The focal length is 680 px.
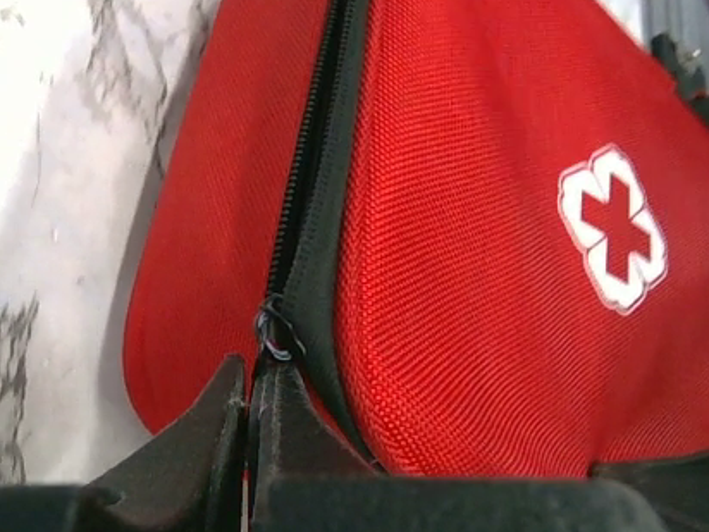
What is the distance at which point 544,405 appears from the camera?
0.18m

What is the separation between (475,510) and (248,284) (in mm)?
130

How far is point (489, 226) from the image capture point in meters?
0.18

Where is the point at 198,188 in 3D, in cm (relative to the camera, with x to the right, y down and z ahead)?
(-4.5, -2.2, 19.3)

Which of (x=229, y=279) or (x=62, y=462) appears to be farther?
(x=62, y=462)

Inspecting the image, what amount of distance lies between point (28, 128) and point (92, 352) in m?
0.08

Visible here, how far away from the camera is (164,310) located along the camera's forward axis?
0.19 metres

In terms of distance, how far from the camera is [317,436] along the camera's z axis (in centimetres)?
9.6

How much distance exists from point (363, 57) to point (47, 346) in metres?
0.13

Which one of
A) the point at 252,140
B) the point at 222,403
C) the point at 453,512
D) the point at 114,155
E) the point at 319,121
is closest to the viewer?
the point at 453,512

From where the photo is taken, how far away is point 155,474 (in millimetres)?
80

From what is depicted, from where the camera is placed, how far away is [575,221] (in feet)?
0.73

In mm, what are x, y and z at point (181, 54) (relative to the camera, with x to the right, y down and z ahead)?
(-71, -86, 271)

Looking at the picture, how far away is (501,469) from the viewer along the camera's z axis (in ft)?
0.53

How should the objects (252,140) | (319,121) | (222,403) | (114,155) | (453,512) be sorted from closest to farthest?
(453,512)
(222,403)
(319,121)
(252,140)
(114,155)

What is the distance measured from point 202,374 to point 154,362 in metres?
0.03

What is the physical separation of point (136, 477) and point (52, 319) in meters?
0.15

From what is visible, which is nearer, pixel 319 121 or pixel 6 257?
pixel 319 121

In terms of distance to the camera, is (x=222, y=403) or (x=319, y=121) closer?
(x=222, y=403)

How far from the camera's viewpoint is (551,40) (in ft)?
0.79

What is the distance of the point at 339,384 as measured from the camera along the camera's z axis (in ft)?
0.44

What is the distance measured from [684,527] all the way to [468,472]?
77 millimetres

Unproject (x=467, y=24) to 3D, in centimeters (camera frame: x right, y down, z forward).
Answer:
(3.2, -7.0, 20.1)
